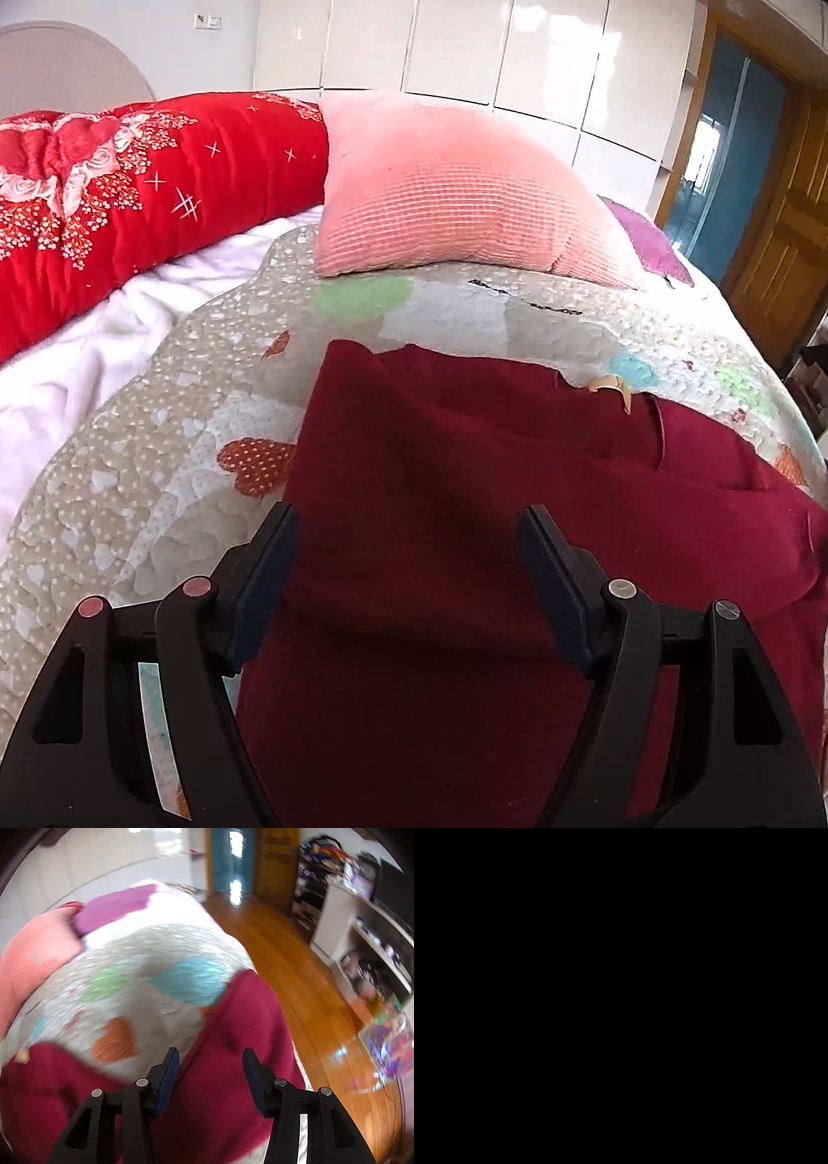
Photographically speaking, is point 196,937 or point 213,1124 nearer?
point 213,1124

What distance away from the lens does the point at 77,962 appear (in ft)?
0.79

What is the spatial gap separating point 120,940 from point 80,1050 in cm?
22.3

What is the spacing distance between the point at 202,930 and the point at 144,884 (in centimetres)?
49.4

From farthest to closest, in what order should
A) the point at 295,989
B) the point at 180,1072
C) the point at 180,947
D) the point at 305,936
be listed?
the point at 305,936 → the point at 295,989 → the point at 180,947 → the point at 180,1072

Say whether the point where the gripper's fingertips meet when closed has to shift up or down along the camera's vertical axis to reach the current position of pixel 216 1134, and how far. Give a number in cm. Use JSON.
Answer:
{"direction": "down", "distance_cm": 6.0}

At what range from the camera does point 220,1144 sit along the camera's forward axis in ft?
0.30

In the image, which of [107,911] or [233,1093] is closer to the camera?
[233,1093]

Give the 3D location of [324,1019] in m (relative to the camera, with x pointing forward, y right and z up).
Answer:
(0.798, 0.728, -0.051)

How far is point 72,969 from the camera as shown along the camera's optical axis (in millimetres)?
230

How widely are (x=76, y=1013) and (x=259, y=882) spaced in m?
2.92

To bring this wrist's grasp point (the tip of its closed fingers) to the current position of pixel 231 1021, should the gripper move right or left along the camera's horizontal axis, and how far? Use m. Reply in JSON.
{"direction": "right", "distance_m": 0.023}

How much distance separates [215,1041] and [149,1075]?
0.07m

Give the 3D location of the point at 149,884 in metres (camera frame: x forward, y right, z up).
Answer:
(0.477, -0.238, 0.524)

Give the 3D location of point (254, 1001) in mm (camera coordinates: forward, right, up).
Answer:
(173, 53, 10)

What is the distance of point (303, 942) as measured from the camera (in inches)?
50.25

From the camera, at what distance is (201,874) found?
160.7 cm

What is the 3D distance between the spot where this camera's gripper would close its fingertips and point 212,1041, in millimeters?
15

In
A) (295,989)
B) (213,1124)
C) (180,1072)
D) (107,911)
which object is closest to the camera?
(213,1124)

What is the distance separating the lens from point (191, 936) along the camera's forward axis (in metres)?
0.25

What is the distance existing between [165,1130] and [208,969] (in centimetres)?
18.3

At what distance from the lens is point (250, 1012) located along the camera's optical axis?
162 mm

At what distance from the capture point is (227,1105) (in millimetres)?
111

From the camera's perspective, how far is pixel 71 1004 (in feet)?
0.57

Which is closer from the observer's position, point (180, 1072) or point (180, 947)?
point (180, 1072)

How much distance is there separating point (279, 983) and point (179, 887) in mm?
817

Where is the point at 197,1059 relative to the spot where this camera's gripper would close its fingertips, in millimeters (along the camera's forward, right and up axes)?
(2, -10, -5)
